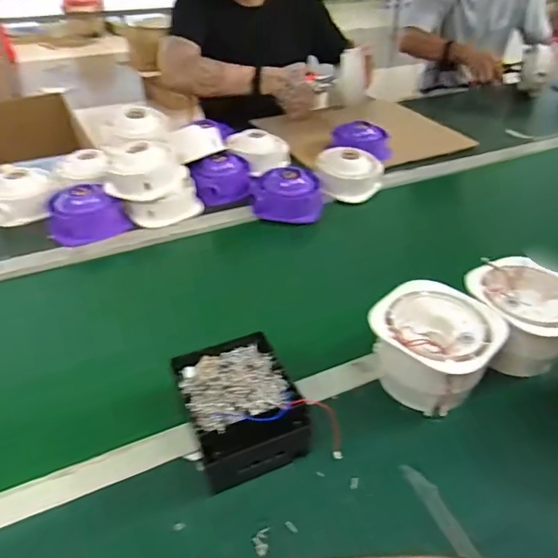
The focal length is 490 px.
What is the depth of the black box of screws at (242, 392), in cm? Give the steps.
Opposite edges: (221, 343), (263, 474)
True span: about 15.6 cm
Span in pixels = sqrt((263 - 221)^2 + (474 - 343)^2) = 138 px
Depth = focal length * true span / span in pixels = 490 * 15.6 / 138 = 55.4 cm
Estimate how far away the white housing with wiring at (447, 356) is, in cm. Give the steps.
Opposite edges: (372, 306), (482, 378)
True span: about 15.9 cm
Span in pixels = sqrt((482 - 372)^2 + (378 - 306)^2) = 131 px
Depth = focal length * true span / span in pixels = 490 * 15.9 / 131 = 59.5 cm
